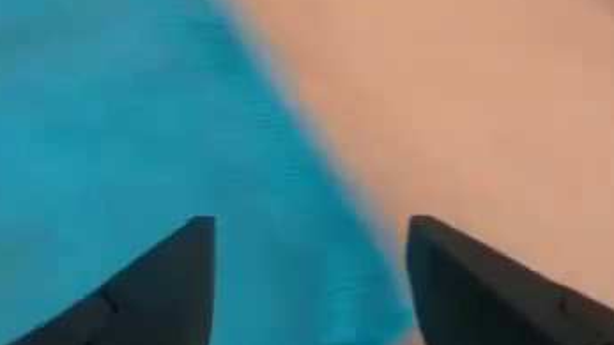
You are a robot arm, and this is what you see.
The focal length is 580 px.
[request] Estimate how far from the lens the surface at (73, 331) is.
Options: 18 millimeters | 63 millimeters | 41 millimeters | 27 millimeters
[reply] 63 millimeters
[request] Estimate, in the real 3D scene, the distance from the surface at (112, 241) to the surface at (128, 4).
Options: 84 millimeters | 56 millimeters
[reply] 84 millimeters
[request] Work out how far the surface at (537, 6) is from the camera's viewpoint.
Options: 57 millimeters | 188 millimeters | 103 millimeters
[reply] 188 millimeters
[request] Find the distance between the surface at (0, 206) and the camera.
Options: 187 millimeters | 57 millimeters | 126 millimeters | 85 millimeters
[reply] 187 millimeters
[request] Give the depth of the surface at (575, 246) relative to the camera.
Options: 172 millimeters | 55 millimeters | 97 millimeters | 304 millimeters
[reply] 172 millimeters
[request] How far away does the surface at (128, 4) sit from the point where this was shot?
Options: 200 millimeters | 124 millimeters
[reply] 200 millimeters
